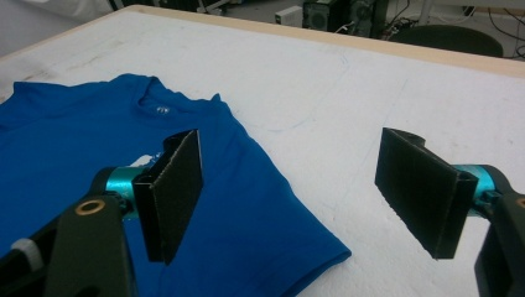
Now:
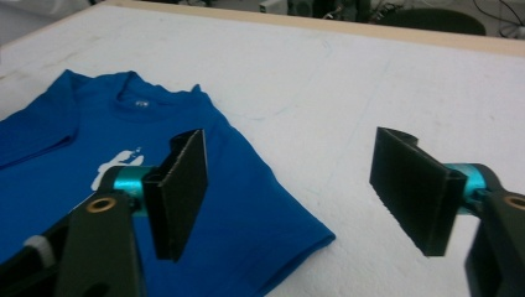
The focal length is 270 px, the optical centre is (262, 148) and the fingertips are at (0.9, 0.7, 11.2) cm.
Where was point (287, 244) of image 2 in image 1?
[302, 258]
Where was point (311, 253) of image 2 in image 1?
[326, 268]
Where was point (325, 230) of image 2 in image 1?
[341, 246]
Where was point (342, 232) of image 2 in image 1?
[357, 248]
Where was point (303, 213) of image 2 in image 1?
[319, 228]
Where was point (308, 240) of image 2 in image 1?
[324, 255]
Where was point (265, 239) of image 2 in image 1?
[281, 252]
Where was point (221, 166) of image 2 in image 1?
[238, 176]
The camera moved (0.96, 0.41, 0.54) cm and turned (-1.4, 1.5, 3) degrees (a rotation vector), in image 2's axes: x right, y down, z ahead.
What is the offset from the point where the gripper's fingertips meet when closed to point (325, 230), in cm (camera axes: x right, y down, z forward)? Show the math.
Same point in image 1: (341, 246)
Lens distortion: small
With the camera's turn undone = (341, 246) rotated by (1.4, -1.5, -3) degrees = (338, 234)
Shift in x = 338 - 325 = 13 px
Pixels from centre = 338 - 262 = 76 px
Depth = (focal length * move right - pixels from centre * move ahead) / shift = (270 * 0.96 - 76 * 0.54) / 13 = (259.2 - 41.04) / 13 = 218.16 / 13 = 16.8 cm
Right of the camera = (x - centre x) * depth / focal length = (325 - 262) * 16.8 / 270 = 3.9 cm
Down from the camera = (y - centre y) * depth / focal length = (230 - 148) * 16.8 / 270 = 5.1 cm
From the fingertips = (right, down, depth) - fingertips = (3.9, 5.1, 16.8) - (0.9, 0.7, 11.2) = (3.0, 4.4, 5.6) cm
Between the fingers? no
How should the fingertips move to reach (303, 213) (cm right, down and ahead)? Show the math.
Same point in image 1: (319, 228)
Lens distortion: small
With the camera's turn undone = (319, 228) rotated by (1.4, -1.5, -3) degrees = (315, 218)
Shift in x = 315 - 303 = 12 px
Pixels from centre = 315 - 262 = 53 px
Depth = (focal length * move right - pixels from centre * move ahead) / shift = (270 * 0.96 - 53 * 0.54) / 12 = (259.2 - 28.62) / 12 = 230.58 / 12 = 19.2 cm
Right of the camera = (x - centre x) * depth / focal length = (303 - 262) * 19.2 / 270 = 2.9 cm
Down from the camera = (y - centre y) * depth / focal length = (213 - 148) * 19.2 / 270 = 4.6 cm
From the fingertips = (right, down, depth) - fingertips = (2.9, 4.6, 19.2) - (0.9, 0.7, 11.2) = (2.0, 3.9, 8.0) cm
Between the fingers? no
